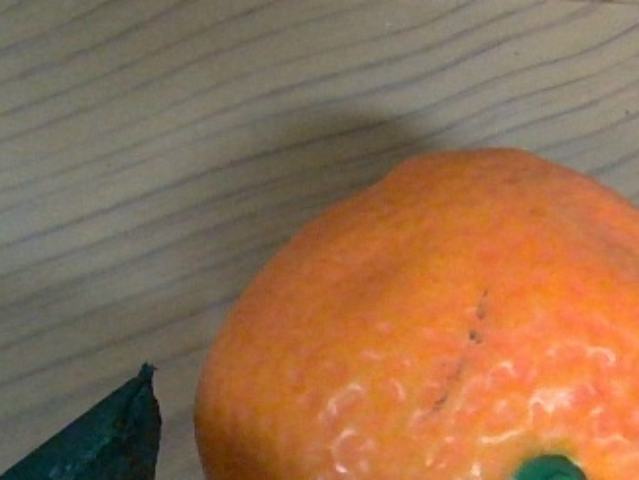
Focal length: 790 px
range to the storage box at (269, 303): storage box not found
orange in view: yes
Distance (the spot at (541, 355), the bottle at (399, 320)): no bottle visible
the spot at (370, 24) z-depth: 14.6 centimeters
